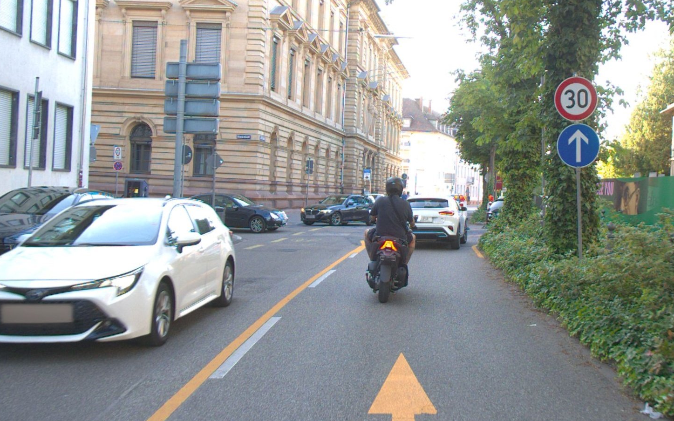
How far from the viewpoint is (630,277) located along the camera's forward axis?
25.2 ft

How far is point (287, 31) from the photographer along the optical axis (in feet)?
135

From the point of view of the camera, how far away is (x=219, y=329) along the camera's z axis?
8468 millimetres

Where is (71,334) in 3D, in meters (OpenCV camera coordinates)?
(-2.72, 1.21, 7.97)

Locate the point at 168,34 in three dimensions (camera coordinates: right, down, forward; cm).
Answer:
(-843, -845, 3825)

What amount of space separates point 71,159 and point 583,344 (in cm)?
2098

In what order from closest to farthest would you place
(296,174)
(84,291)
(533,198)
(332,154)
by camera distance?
(84,291), (533,198), (296,174), (332,154)

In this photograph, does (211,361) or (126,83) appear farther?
(126,83)

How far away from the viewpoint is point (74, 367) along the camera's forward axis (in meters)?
6.80

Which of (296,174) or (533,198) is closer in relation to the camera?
(533,198)

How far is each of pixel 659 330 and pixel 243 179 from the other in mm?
32843

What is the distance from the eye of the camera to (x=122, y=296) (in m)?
7.37

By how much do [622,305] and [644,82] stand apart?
73.0 meters

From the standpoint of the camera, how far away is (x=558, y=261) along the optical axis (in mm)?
9821

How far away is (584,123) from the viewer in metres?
11.9

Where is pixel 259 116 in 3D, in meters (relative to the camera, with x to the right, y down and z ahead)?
(-3.84, -4.45, 37.52)

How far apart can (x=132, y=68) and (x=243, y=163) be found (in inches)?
292

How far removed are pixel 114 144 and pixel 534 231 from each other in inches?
1059

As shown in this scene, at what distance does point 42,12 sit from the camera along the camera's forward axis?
22.8 meters

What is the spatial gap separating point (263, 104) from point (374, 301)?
28471 millimetres

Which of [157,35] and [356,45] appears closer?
[157,35]

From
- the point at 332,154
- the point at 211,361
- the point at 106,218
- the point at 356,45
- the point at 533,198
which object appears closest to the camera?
the point at 211,361

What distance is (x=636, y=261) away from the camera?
697cm
